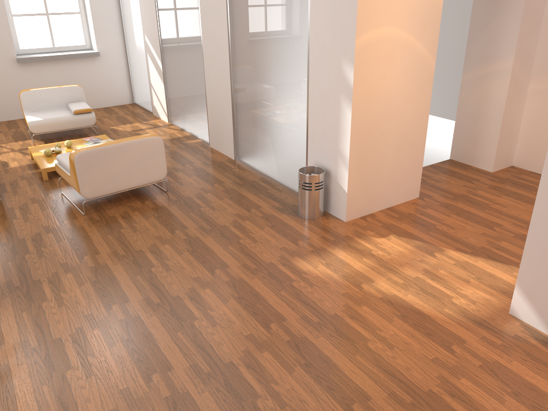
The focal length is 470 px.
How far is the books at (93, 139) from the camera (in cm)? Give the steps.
Endpoints: (81, 138), (103, 140)
True span ≈ 29.5 cm
Span in the image = √((103 − 81)² + (140 − 138)²) = 22 px
Depth = focal length × true span ÷ span in the image = 470 × 29.5 ÷ 22 = 630.2 cm
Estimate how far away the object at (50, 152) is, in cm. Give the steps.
Endpoints: (43, 153), (62, 149)
True span ≈ 23.8 cm
Span in the image = √((62 − 43)² + (153 − 149)²) = 19 px
Depth = focal length × true span ÷ span in the image = 470 × 23.8 ÷ 19 = 588.7 cm
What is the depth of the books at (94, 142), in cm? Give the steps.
Endpoints: (83, 144), (102, 139)
True span ≈ 25.7 cm
Span in the image = √((102 − 83)² + (144 − 139)²) = 20 px
Depth = focal length × true span ÷ span in the image = 470 × 25.7 ÷ 20 = 604.0 cm
